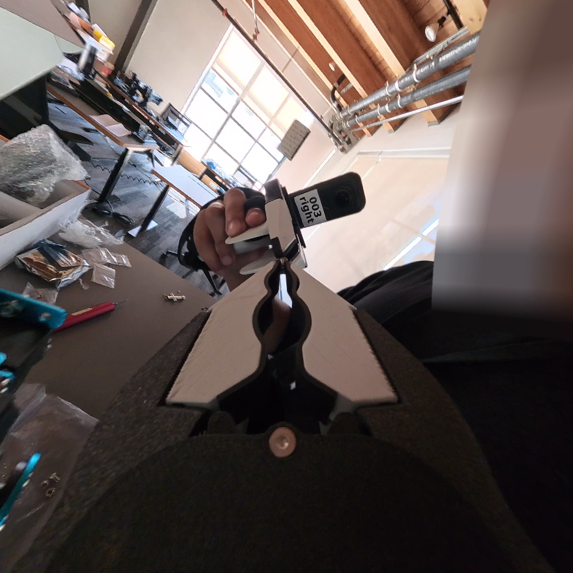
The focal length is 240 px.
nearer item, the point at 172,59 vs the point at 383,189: point at 383,189
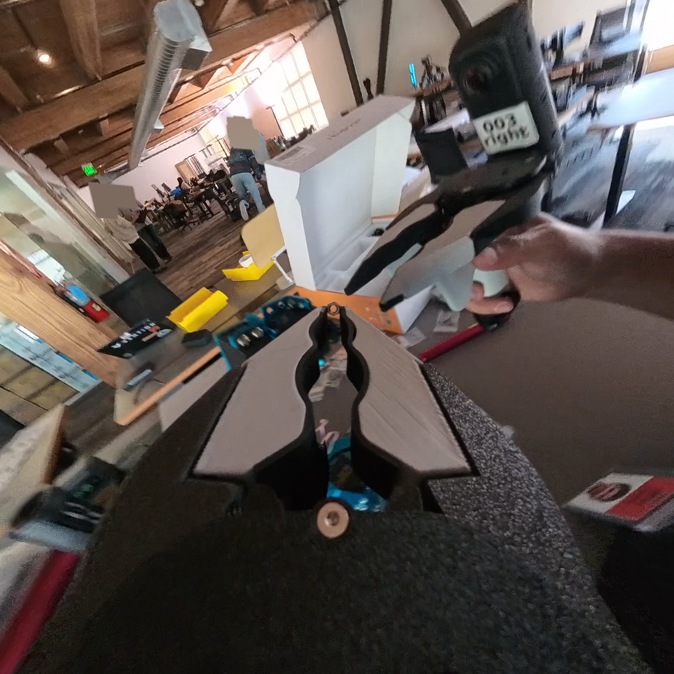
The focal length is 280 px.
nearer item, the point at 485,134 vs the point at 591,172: point at 485,134
